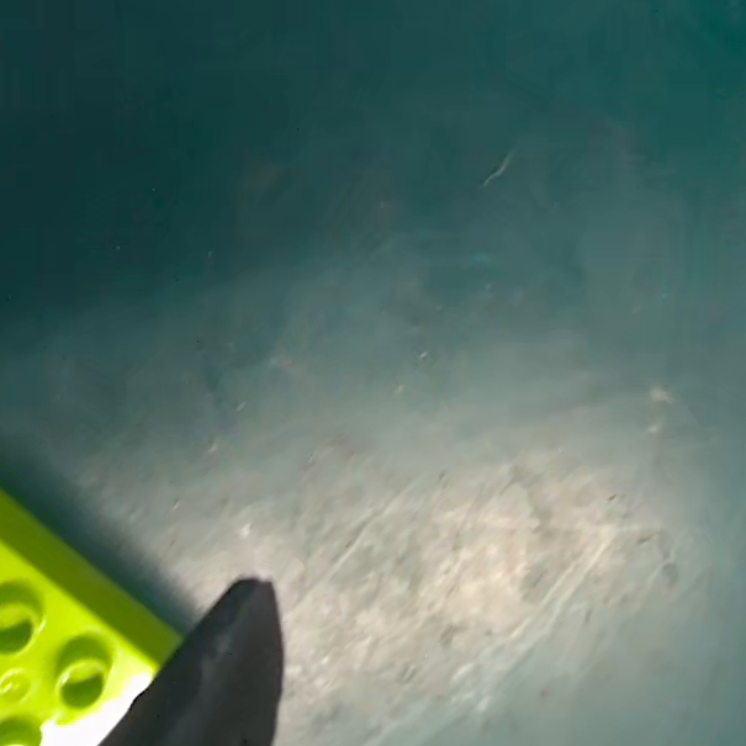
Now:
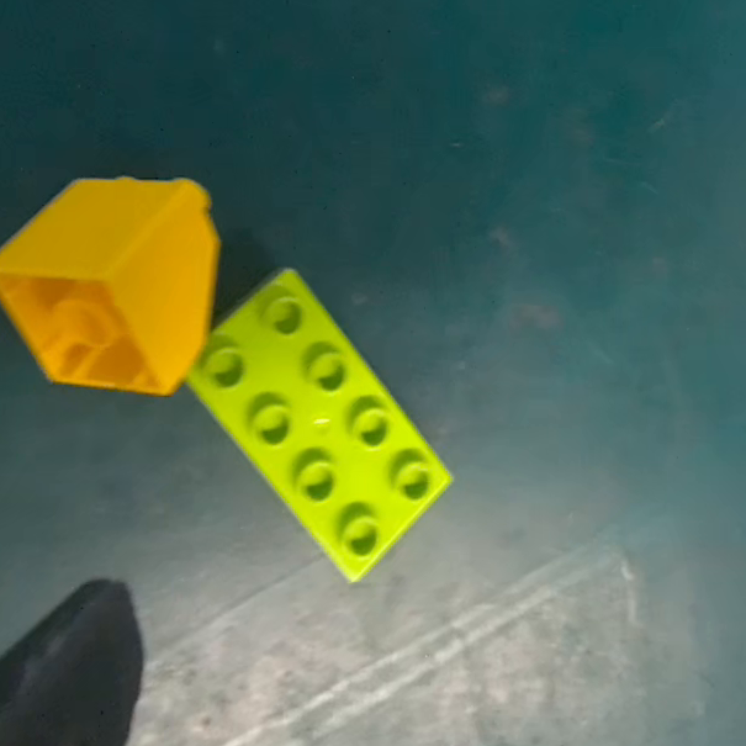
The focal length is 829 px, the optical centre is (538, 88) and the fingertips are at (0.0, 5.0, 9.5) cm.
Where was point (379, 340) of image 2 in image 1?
[118, 525]
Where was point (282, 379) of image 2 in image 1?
out of view
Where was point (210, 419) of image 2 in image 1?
out of view
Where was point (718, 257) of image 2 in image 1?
[585, 326]
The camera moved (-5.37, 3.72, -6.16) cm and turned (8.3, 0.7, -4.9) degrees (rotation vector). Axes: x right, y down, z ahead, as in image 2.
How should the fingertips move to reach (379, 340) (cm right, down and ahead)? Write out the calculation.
Match in image 1: (118, 525)
Lens distortion: small
Corrected for the turn = (118, 525) rotated by (-8.3, -0.7, 4.9) degrees = (21, 653)
Shift in x = 21 - 379 = -358 px
Pixels from centre = 21 - 538 = -517 px
Depth = (focal length * move right - pixels from centre * move ahead) / shift = (829 * (-5.37) - (-517) * (-6.16)) / (-358) = (-4451.73 - 3184.72) / (-358) = -7636.45 / (-358) = 21.3 cm
Right of the camera: about -4.1 cm
Down from the camera: about 6.1 cm
Offset = (right, down, depth) - fingertips = (-4.1, 6.1, 21.3) - (0.0, 5.0, 9.5) = (-4.1, 1.1, 11.8) cm
Between the fingers? no
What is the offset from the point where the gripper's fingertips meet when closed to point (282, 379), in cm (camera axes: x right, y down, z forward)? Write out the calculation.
Match in image 1: out of view, so can't triangulate
Depth by eye: about 19.0 cm
Right of the camera: about -5.8 cm
Down from the camera: about 6.2 cm
Offset = (right, down, depth) - fingertips = (-5.8, 6.2, 19.0) - (0.0, 5.0, 9.5) = (-5.8, 1.2, 9.5) cm
Between the fingers? no
